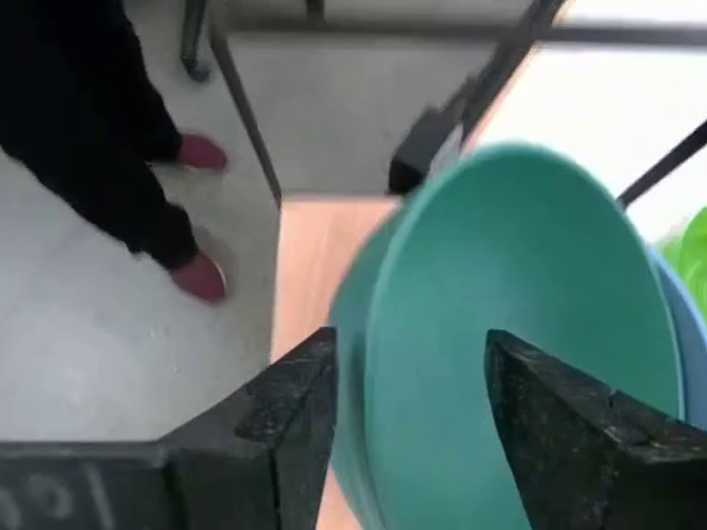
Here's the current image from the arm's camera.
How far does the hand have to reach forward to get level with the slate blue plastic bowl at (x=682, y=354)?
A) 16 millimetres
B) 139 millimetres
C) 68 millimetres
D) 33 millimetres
C
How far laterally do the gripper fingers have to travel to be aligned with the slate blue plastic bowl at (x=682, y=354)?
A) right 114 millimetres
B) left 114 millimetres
A
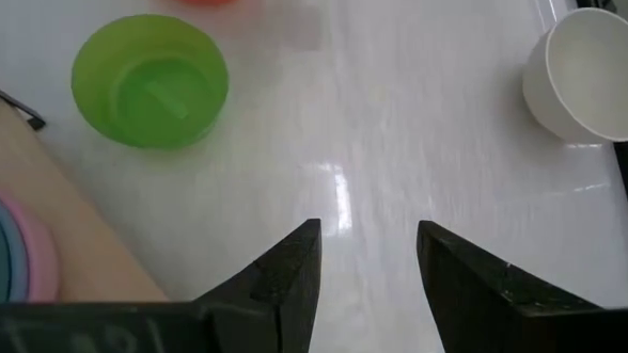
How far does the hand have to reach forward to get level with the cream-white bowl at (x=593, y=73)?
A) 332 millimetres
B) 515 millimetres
A
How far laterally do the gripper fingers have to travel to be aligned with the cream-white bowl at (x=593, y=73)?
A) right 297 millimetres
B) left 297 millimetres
A
